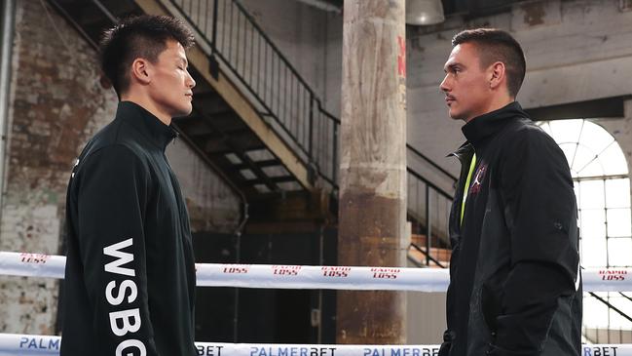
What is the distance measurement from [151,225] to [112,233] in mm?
136

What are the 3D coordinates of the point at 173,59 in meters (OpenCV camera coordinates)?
(-0.40, -0.33, 2.03)

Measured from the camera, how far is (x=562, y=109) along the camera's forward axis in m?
9.08

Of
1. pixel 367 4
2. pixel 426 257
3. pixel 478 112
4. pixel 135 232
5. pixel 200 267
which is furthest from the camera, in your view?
pixel 426 257

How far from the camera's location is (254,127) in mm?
8406

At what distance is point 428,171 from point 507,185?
846cm

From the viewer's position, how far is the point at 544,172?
5.83 ft

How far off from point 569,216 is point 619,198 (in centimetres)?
785

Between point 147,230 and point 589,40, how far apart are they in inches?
331

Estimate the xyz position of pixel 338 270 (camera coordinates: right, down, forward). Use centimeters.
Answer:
(11, 44, 349)

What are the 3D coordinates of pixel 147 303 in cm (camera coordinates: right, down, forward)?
(-40, 30, 174)

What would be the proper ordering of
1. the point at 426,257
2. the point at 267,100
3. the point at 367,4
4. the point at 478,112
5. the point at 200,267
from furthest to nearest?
the point at 267,100, the point at 426,257, the point at 367,4, the point at 200,267, the point at 478,112

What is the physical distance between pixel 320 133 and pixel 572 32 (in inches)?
149

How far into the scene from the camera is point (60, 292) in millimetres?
7703

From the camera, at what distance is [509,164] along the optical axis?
184 cm

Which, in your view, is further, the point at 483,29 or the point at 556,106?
the point at 556,106

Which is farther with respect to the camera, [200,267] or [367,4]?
[367,4]

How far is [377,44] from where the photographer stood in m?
4.83

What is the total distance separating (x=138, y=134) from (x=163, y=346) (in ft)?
1.82

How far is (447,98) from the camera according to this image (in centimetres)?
214

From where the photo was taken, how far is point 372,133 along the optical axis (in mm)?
4770

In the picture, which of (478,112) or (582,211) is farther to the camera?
(582,211)

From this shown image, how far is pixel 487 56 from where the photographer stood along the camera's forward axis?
2.05 metres
